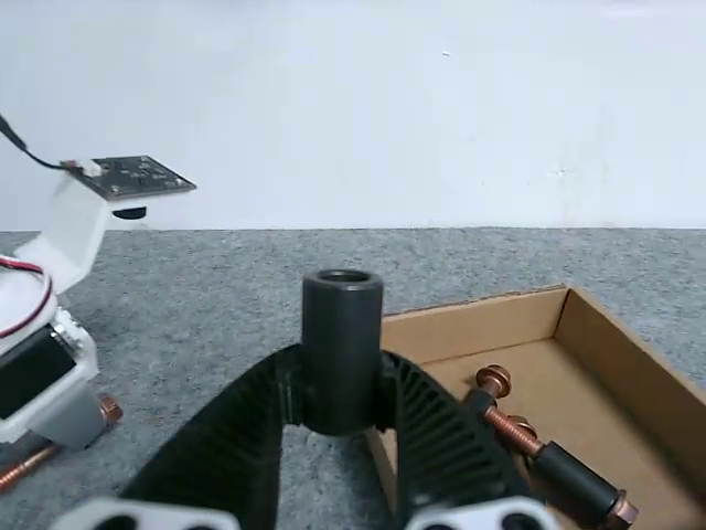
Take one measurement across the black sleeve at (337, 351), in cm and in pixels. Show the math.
True size ~ 1.8 cm
Opposite edges: (301, 350), (379, 353)
Size in pixels = sqrt((379 - 301)**2 + (353 - 350)**2) = 78 px
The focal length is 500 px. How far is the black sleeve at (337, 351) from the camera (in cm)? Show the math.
Distance = focal length * true size / size in pixels = 500 * 1.8 / 78 = 11.5 cm
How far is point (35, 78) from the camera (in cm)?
40.0
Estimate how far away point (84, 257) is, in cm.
20.7
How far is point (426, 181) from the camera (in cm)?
45.4
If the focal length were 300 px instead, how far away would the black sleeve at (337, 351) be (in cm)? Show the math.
Distance = focal length * true size / size in pixels = 300 * 1.8 / 78 = 6.9 cm
